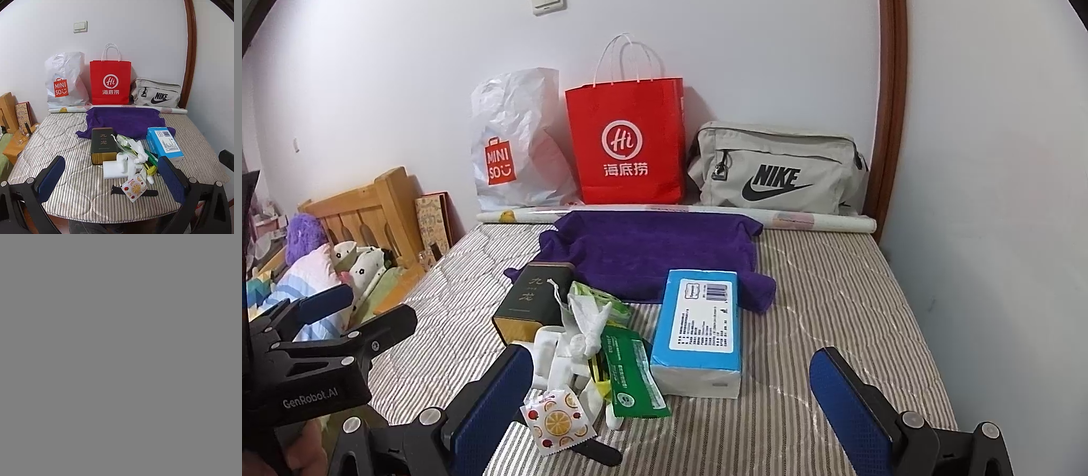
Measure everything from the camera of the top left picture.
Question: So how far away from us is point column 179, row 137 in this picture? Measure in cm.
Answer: 46.7

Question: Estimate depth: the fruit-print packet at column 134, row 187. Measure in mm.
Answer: 248

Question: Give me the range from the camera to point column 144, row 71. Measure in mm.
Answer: 712

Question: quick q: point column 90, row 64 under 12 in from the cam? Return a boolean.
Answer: false

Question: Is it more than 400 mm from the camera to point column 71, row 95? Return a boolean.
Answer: true

